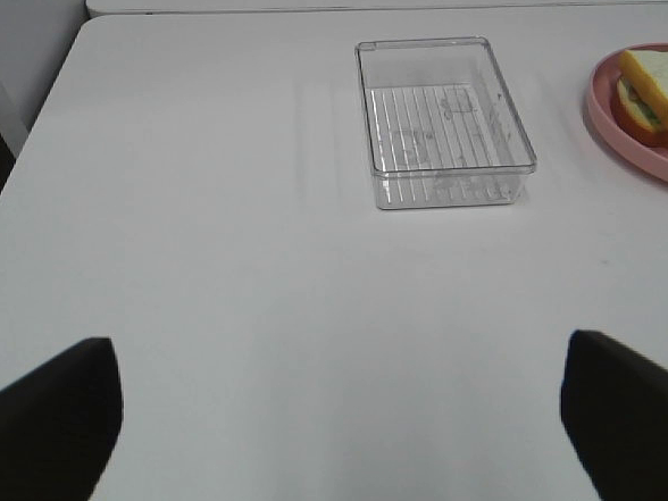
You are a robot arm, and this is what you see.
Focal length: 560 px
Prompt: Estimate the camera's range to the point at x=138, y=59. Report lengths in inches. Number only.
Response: 24

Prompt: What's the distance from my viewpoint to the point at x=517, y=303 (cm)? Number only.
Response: 42

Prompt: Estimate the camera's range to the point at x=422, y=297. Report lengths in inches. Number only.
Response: 17

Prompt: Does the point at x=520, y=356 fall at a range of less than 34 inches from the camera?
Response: Yes.

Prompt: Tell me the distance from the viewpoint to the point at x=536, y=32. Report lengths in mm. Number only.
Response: 650

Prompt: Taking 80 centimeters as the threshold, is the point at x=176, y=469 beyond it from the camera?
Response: No.

